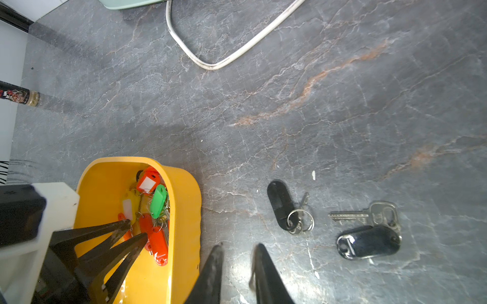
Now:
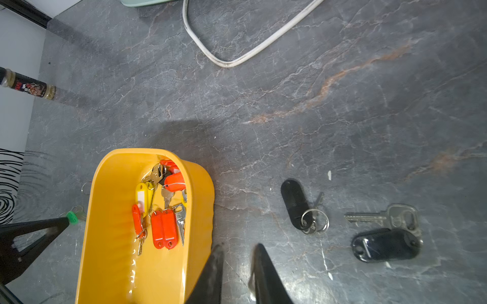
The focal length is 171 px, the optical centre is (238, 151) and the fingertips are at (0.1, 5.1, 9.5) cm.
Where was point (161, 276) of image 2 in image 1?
[151, 284]
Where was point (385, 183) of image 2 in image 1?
[367, 181]
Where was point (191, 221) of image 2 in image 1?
[175, 229]
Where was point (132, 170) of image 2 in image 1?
[117, 178]
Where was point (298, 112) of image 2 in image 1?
[282, 113]
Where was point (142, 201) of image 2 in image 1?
[129, 209]
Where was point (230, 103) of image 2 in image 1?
[216, 106]
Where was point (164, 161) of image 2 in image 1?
[150, 167]
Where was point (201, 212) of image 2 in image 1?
[186, 218]
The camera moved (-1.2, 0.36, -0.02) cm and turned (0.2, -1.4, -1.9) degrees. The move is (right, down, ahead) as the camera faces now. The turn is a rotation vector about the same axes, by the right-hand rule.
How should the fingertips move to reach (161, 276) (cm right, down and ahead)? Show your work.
Match in image 1: (151, 284)
Lens distortion: small
Corrected for the turn = (151, 284) rotated by (-0.2, 1.4, 1.9) degrees = (152, 280)
Parallax in x = 152 − 161 = -9 px, too small to triangulate
Depth ≈ 24.1 cm
Right of the camera ≈ -10.9 cm
Down from the camera ≈ 16.5 cm
From the fingertips = (right, down, depth) − fingertips = (-10.9, 16.5, 24.1) − (0.1, 5.1, 9.5) = (-11.0, 11.4, 14.6) cm
Between the fingers? no
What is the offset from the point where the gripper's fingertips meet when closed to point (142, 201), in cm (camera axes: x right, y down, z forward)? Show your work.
Match in image 1: (129, 209)
Lens distortion: small
Corrected for the turn = (129, 209) rotated by (-0.2, 1.4, 1.9) degrees = (133, 205)
Parallax in x = 133 − 142 = -9 px, too small to triangulate
Depth ≈ 26.0 cm
Right of the camera ≈ -14.5 cm
Down from the camera ≈ 7.2 cm
From the fingertips = (right, down, depth) − fingertips = (-14.5, 7.2, 26.0) − (0.1, 5.1, 9.5) = (-14.6, 2.1, 16.5) cm
Between the fingers? no
